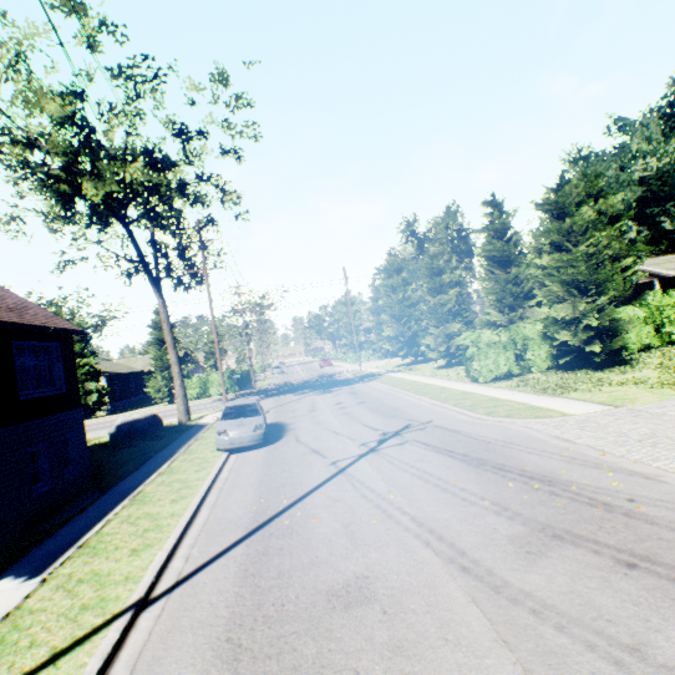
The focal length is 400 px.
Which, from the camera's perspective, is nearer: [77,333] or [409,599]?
[409,599]

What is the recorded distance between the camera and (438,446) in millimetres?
11277

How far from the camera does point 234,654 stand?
188 inches

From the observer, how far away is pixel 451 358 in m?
33.9

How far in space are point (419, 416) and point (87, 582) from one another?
11.6 metres

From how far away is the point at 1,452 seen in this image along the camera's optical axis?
13134 mm

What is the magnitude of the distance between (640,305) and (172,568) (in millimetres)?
25572

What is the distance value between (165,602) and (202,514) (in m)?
3.37

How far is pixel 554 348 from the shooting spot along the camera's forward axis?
1963 centimetres

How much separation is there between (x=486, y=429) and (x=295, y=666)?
929 cm

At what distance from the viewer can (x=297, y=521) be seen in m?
8.12

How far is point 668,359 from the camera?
59.3 ft

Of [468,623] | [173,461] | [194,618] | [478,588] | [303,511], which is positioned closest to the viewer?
[468,623]

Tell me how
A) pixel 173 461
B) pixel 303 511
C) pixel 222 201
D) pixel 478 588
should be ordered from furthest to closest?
1. pixel 222 201
2. pixel 173 461
3. pixel 303 511
4. pixel 478 588

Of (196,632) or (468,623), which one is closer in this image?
(468,623)

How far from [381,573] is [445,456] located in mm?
5035

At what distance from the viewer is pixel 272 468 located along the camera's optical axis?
1222 centimetres

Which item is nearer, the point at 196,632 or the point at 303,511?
the point at 196,632

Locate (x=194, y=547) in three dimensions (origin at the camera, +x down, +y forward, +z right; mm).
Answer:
(3993, 7851, -2691)

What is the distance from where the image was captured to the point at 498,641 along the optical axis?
13.6 ft

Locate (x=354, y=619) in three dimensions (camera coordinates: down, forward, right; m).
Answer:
(3.42, 4.94, 0.22)

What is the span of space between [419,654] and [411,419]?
1161cm

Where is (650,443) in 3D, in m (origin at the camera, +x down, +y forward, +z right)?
(2.33, 8.46, 6.85)
